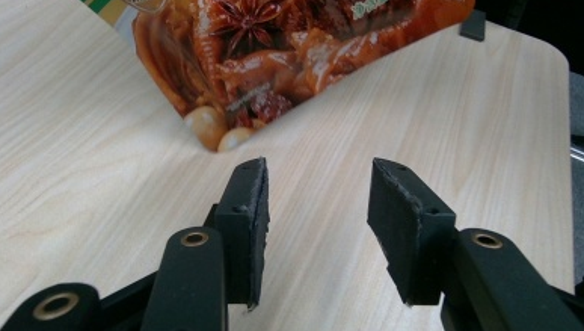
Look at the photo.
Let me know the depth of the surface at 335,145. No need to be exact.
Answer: 20 cm.
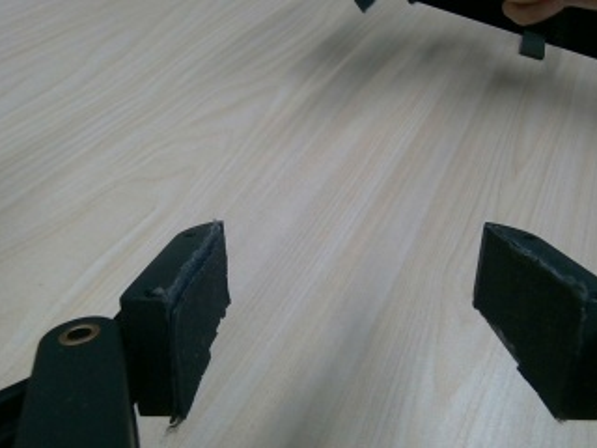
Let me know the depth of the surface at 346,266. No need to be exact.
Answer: 20 cm.
